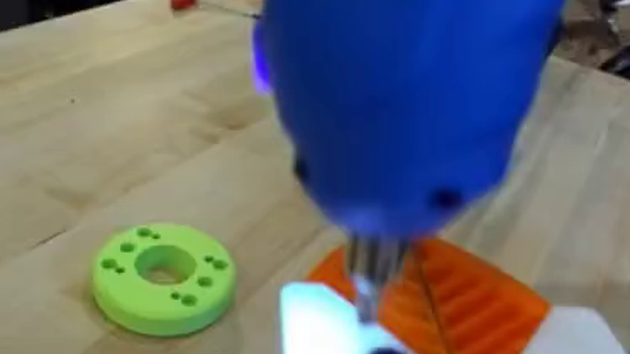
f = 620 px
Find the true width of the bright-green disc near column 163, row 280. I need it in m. 0.09 m
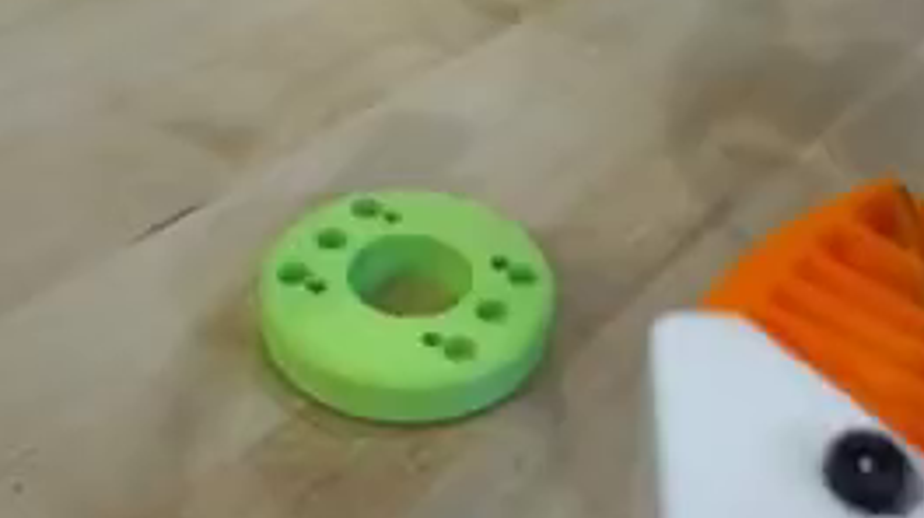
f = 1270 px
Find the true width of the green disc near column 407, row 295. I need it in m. 0.09 m
